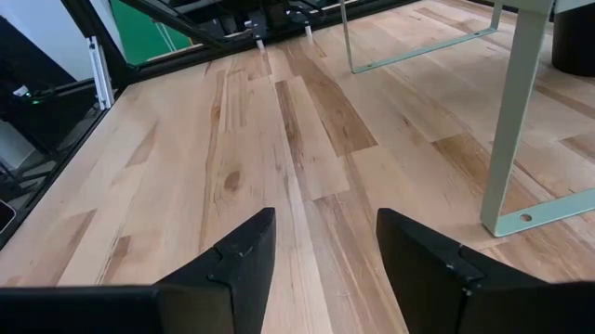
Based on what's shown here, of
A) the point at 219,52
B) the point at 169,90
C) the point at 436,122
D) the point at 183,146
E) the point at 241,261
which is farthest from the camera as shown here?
the point at 219,52

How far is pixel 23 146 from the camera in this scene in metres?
2.492

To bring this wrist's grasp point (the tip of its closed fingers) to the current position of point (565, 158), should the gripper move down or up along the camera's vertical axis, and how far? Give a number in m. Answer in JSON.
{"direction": "up", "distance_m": 0.028}

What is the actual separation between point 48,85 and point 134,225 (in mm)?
639

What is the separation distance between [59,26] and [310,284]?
327.8cm

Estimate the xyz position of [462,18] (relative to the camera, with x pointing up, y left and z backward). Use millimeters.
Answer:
(263, -277, -519)

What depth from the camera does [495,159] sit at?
6.74 inches

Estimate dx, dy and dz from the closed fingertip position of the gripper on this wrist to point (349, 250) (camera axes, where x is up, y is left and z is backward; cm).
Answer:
(-4.1, -2.3, -11.0)

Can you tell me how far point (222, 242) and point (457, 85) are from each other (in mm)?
366

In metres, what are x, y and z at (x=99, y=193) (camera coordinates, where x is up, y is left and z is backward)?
(-0.028, 0.243, -0.357)

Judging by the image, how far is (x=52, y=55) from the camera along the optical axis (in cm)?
248.5

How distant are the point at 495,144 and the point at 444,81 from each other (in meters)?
0.235

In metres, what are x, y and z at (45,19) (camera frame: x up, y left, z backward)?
(1.202, 2.052, -2.384)

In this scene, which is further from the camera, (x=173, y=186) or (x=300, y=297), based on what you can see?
(x=173, y=186)

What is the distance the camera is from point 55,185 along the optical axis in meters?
0.397

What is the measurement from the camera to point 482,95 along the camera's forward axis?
0.331 metres

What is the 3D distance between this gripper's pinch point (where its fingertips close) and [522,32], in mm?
117

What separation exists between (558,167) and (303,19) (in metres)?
0.562

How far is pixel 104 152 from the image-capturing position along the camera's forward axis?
439 millimetres

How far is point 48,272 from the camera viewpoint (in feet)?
0.900

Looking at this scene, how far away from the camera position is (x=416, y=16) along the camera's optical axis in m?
0.582

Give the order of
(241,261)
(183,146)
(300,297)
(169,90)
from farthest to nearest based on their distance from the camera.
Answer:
(169,90) → (183,146) → (300,297) → (241,261)

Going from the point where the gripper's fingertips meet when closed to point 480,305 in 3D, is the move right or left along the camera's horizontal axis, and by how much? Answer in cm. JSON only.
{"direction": "right", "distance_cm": 2.2}

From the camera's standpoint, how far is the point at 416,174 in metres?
0.262

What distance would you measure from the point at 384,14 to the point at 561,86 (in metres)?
0.417

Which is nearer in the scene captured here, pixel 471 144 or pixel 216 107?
pixel 471 144

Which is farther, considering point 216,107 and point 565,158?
point 216,107
